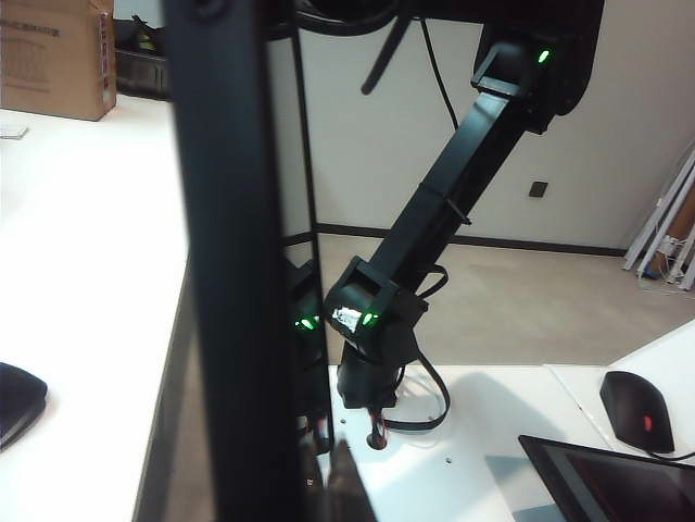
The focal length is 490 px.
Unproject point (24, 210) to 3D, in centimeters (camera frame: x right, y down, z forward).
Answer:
(-46.3, -7.2, 69.1)

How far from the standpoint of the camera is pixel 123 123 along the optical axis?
1.094 metres

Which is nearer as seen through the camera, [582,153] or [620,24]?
[620,24]

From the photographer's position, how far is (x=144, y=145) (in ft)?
3.297

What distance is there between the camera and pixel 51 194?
29.45 inches

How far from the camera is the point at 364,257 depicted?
7.647ft

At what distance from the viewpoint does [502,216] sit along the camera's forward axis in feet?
8.409

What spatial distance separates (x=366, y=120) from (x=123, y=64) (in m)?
1.123

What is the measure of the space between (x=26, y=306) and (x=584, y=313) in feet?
7.126

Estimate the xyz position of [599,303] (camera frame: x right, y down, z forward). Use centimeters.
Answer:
(113.9, 19.5, 232.3)

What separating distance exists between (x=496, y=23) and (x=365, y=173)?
1.980m

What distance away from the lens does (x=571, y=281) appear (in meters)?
2.482

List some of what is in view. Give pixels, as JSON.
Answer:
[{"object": "black phone", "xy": [235, 273]}]

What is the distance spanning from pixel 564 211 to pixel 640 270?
0.595 metres

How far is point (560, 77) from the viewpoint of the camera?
0.397 m

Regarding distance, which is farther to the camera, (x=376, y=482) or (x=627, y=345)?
(x=627, y=345)

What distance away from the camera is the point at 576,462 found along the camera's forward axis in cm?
40.6

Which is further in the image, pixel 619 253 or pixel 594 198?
pixel 619 253
